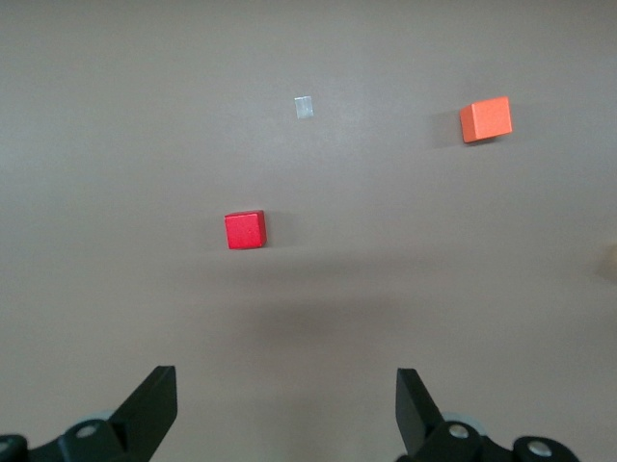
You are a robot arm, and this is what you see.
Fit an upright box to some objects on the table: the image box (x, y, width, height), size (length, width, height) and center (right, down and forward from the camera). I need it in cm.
orange cube: [460, 96, 53, 46]; [5.8, 5.1, 4.4]; [24.7, -15.6, 52.6] cm
red cube: [225, 210, 42, 39]; [5.2, 5.2, 4.6]; [-9.0, -0.3, 55.9] cm

